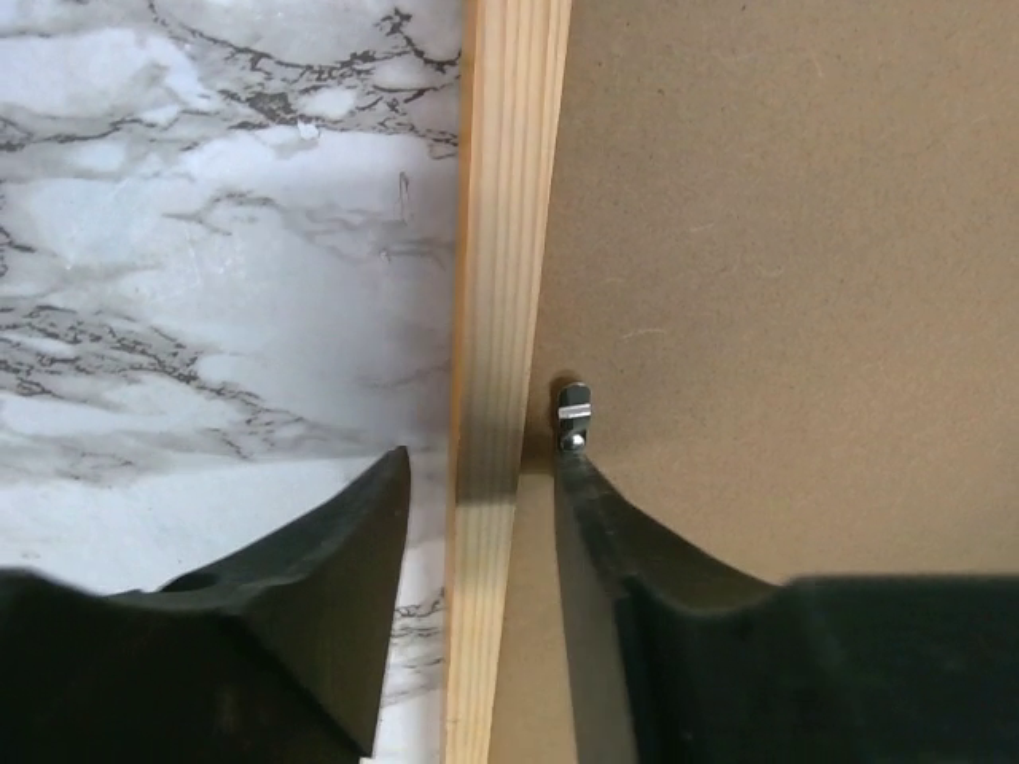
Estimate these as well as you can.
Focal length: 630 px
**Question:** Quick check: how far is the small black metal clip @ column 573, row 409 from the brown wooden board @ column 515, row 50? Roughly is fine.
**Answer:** About 8 cm

